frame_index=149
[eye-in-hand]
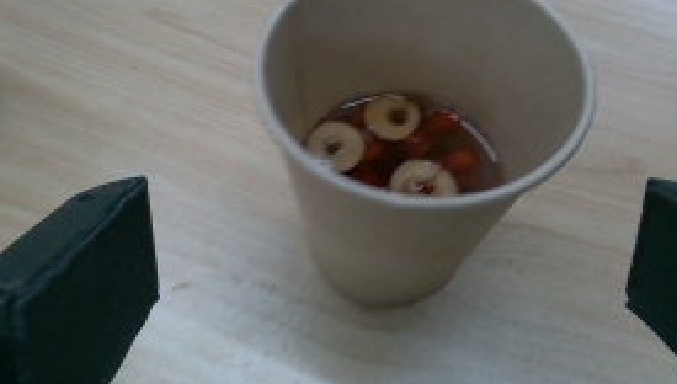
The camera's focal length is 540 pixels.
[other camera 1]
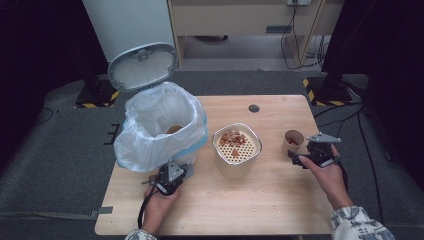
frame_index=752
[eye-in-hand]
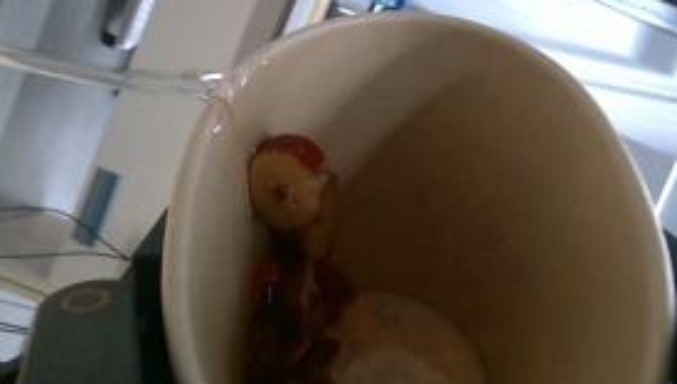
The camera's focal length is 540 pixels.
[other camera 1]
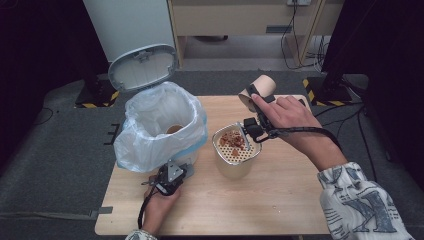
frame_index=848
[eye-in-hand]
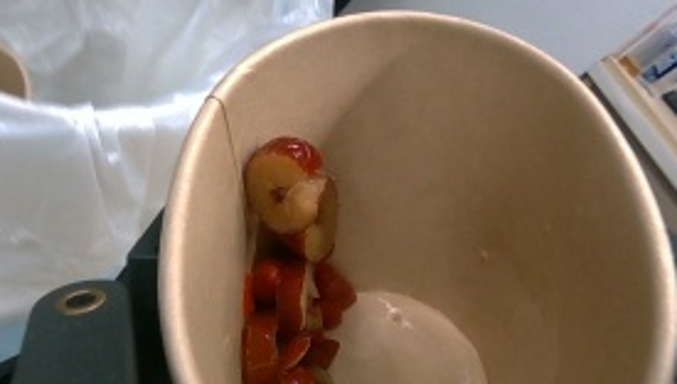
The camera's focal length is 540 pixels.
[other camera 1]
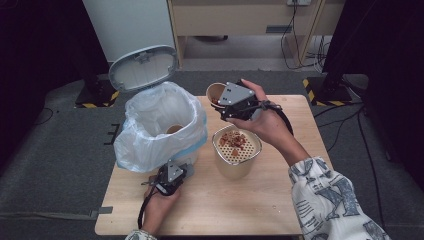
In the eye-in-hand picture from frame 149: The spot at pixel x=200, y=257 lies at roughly 0.181 m from the camera.
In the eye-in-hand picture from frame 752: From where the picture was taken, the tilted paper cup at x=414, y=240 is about 0.144 m away.
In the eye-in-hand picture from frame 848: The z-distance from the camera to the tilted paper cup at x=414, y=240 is 0.140 m.
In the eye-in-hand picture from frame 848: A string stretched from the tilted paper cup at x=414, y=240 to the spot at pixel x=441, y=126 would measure 0.039 m.
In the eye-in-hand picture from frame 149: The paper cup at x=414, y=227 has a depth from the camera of 0.116 m.
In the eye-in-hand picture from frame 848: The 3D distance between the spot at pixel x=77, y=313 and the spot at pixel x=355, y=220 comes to 0.080 m.
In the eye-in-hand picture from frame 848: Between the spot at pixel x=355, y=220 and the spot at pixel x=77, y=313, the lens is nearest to the spot at pixel x=77, y=313.
